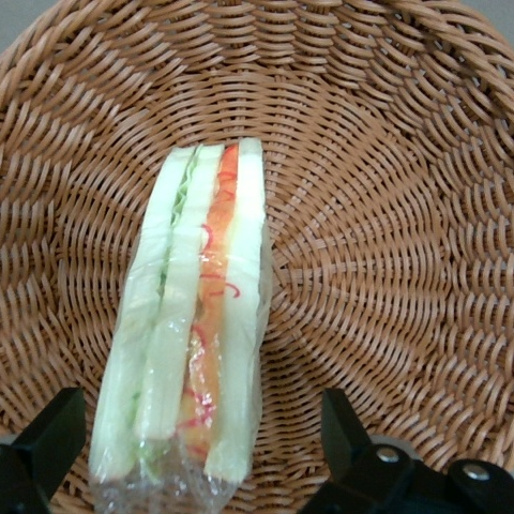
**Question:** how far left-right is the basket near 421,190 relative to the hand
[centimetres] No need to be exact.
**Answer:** right 11

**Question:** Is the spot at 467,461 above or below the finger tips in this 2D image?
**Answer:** below

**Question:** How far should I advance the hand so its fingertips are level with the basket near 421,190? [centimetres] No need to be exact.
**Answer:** 7

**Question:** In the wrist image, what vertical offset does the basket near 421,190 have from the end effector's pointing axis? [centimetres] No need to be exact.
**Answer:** up 8

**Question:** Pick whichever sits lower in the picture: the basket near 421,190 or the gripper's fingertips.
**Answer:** the gripper's fingertips

